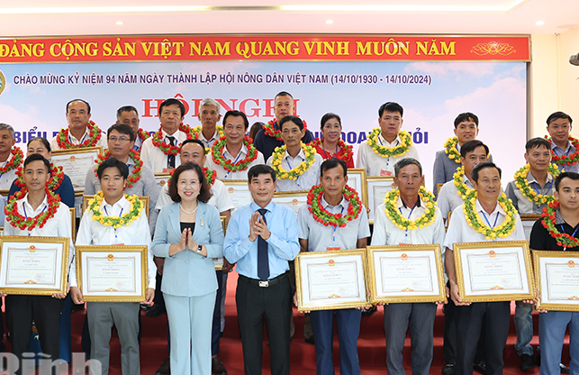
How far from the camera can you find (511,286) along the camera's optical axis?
12.3ft

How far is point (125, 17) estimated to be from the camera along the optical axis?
7705 millimetres

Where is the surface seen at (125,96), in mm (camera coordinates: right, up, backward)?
(-2485, 1386, -8547)

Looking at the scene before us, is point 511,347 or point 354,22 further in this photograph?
point 354,22

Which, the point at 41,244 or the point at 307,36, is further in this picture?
the point at 307,36

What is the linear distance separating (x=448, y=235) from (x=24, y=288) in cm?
276

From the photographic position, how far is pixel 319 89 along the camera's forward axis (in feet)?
28.7

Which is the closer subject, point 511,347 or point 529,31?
point 511,347

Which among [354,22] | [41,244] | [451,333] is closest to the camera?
[41,244]

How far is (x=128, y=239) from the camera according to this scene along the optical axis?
3.69 m

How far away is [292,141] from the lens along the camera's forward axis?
184 inches

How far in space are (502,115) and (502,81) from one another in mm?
514

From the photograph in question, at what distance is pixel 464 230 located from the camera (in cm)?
386

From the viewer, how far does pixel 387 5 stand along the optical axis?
7805 millimetres

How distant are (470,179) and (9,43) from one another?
713 centimetres

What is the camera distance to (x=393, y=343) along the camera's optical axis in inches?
150

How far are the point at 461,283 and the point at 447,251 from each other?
0.83 feet

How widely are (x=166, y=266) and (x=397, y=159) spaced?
234 centimetres

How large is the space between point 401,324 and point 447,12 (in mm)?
5500

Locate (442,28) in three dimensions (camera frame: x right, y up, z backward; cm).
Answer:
(221, 232, -869)

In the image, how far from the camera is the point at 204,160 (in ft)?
14.8

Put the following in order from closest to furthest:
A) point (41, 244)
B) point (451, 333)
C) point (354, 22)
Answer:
point (41, 244)
point (451, 333)
point (354, 22)

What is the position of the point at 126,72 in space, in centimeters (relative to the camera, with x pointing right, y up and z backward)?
(-247, 174, -854)
